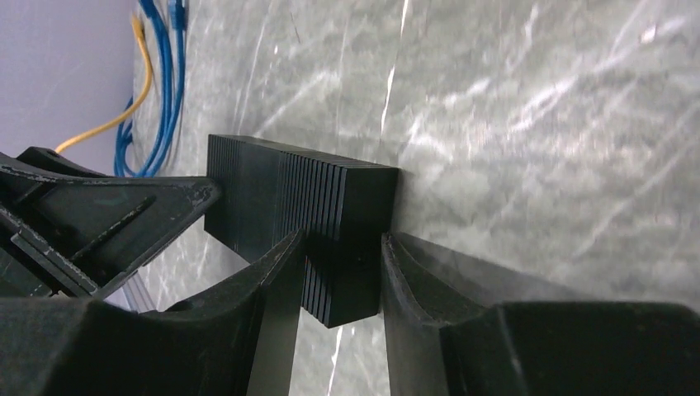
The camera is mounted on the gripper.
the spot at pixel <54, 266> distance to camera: 175 mm
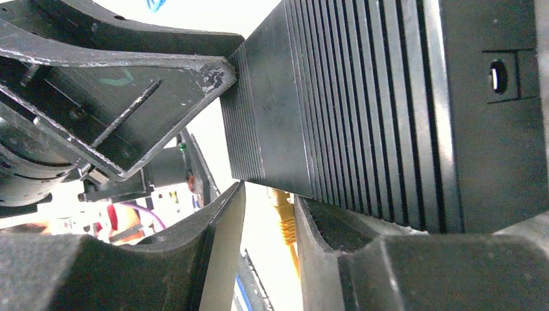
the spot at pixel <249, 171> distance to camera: 140 mm
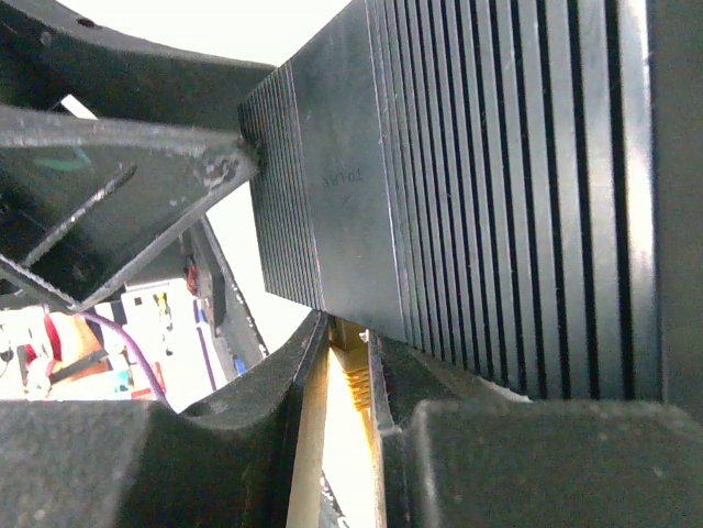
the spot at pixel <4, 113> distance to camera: 133 mm
